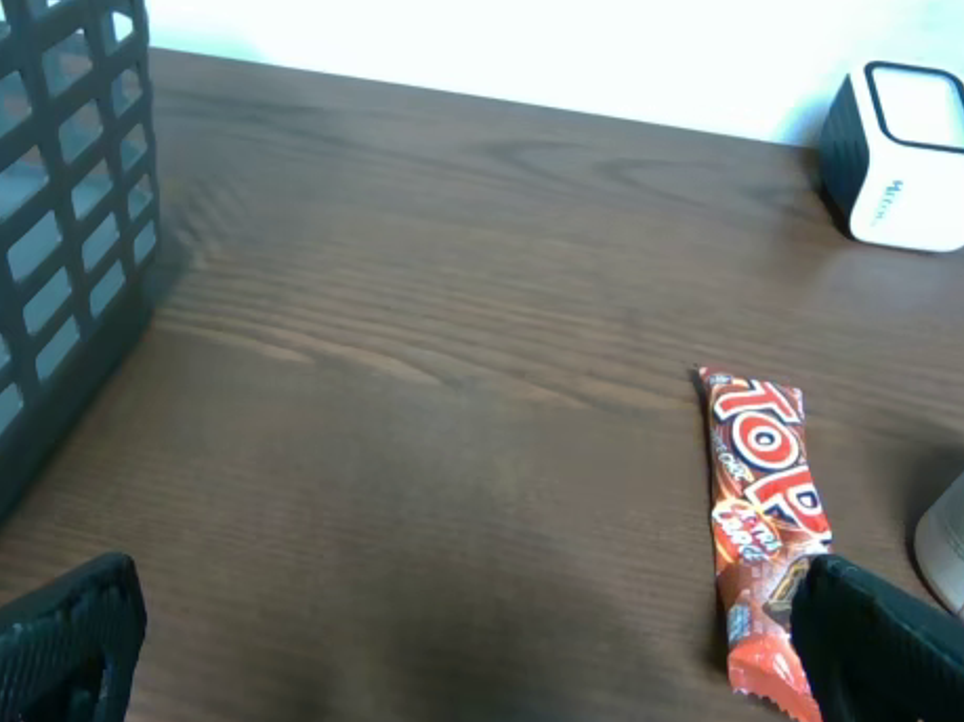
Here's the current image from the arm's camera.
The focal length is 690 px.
Q: If you want to line up with the red-orange snack packet at [767, 519], is it a left or a right move?
A: Right
Q: How far is the red-orange snack packet at [767, 519] in front of your fingers, counting only the direction they point? Give it in cm.
A: About 14.2cm
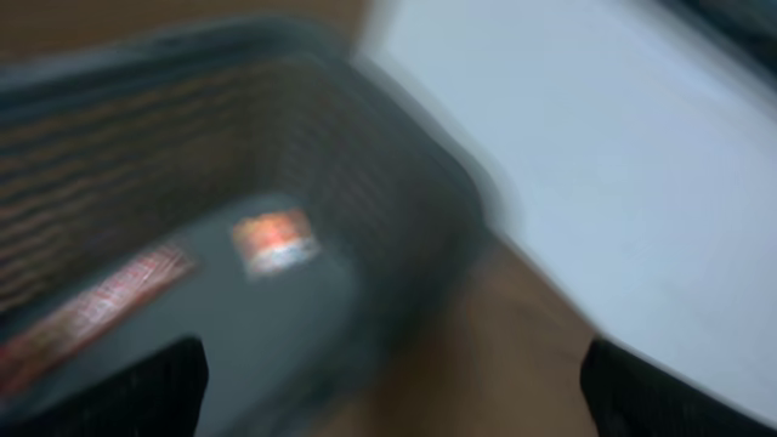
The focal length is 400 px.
Q: If you want to line up with the red-orange snack packet at [37, 351], is it a left or a right move?
A: Left
Q: How far is the red-orange snack packet at [37, 351] in front of your fingers, counting only the direction they point? Give it in cm.
A: About 20.6cm
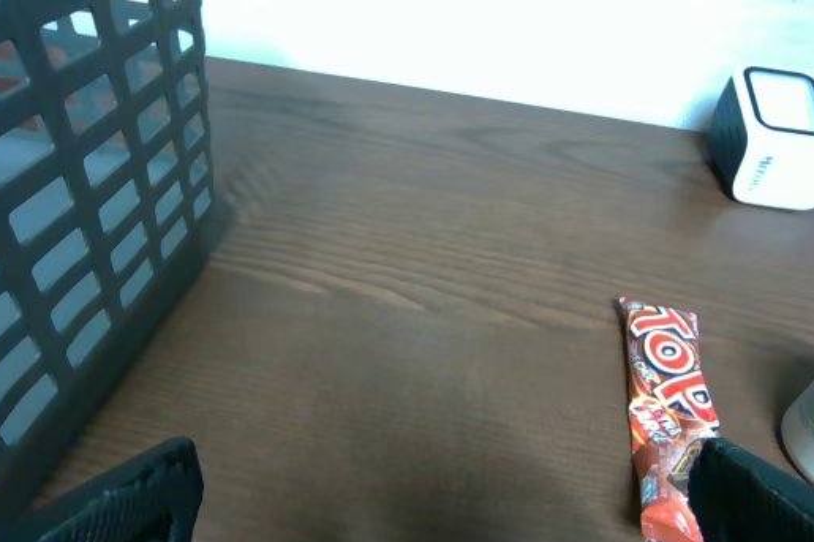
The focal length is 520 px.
Q: If you want to line up with the red-orange snack packet at [670, 413], is it a left or a right move?
A: Right
Q: How far is the red-orange snack packet at [670, 413] in front of your fingers, counting only the direction they point? Give it in cm.
A: About 14.2cm
